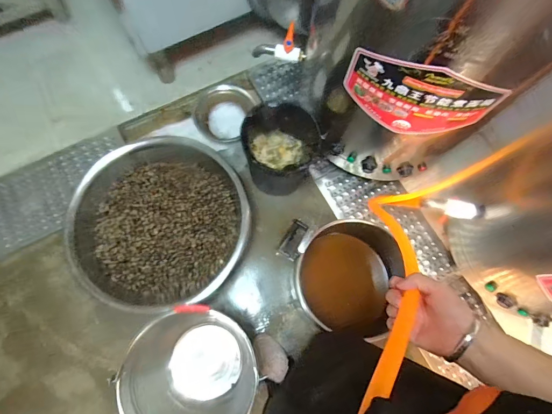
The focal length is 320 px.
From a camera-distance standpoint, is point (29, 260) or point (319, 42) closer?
point (319, 42)

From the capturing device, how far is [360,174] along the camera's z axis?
1.229m

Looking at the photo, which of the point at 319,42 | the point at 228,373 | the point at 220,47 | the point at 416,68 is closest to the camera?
the point at 416,68

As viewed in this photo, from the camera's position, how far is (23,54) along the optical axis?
56.92 inches

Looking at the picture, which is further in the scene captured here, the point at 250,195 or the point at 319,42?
the point at 250,195

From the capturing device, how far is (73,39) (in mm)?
1508

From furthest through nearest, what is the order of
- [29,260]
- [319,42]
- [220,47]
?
[220,47] > [29,260] > [319,42]

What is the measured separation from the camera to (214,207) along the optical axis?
1.105 m

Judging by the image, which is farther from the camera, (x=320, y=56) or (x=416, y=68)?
(x=320, y=56)

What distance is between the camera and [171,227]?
105.2 cm

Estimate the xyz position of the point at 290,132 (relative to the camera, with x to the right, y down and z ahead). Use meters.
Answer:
(0.048, -0.252, 1.095)

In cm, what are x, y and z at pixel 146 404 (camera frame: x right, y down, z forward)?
(-33.5, 51.0, 83.6)

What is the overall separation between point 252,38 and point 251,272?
0.948m

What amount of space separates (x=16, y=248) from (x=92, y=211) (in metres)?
0.362

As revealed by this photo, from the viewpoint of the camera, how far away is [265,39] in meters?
1.340

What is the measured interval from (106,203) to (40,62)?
91.8cm

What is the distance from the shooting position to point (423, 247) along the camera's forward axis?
121.0cm

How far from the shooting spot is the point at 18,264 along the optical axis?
3.703 ft

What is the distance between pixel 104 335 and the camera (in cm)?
107.2

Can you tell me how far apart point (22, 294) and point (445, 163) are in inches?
64.02

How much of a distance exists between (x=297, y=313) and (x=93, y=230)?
747mm

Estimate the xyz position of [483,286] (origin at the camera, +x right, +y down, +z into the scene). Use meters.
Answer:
(0.670, 0.256, 1.042)
